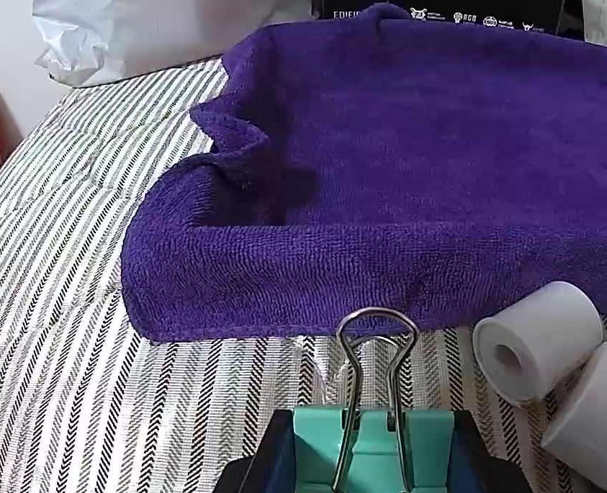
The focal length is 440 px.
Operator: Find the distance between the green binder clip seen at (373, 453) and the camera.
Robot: 10.1 centimeters.
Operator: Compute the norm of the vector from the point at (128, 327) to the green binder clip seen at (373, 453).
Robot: 9.9 centimeters.
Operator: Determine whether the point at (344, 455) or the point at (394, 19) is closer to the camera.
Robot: The point at (344, 455).
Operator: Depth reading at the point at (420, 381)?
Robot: 12.5 centimeters.
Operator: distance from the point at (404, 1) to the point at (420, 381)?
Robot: 32.0 centimeters.
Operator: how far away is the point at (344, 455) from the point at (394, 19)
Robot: 25.8 centimeters.
